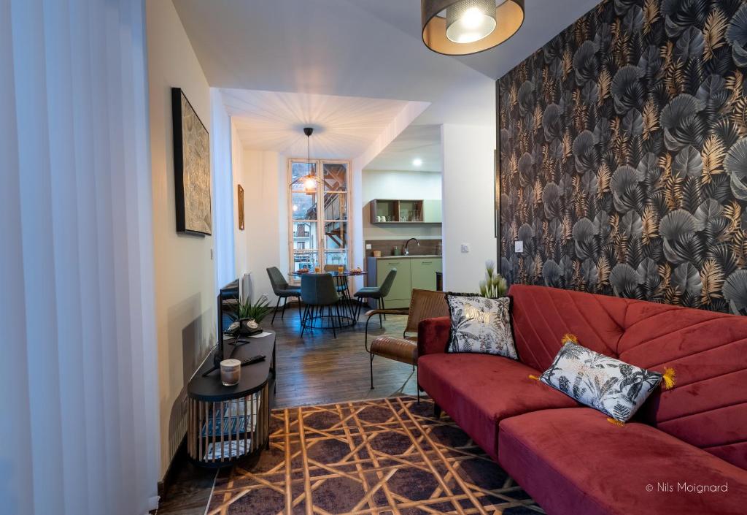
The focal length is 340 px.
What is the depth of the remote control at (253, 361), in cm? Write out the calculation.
Edge pixels: (241, 364), (265, 356)
True size parallel to the image plane ≈ 16.5 cm
Size in the image = √((265 - 241)² + (364 - 356)²) = 25 px
Distance from the camera = focal length · true size / size in the image = 340 · 16.5 / 25 = 224.4 cm
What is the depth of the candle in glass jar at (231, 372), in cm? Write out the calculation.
Edge pixels: (230, 358), (230, 386)
True size parallel to the image plane ≈ 14.8 cm
Size in the image = 386 - 358 = 28 px
Distance from the camera = focal length · true size / size in the image = 340 · 14.8 / 28 = 179.7 cm
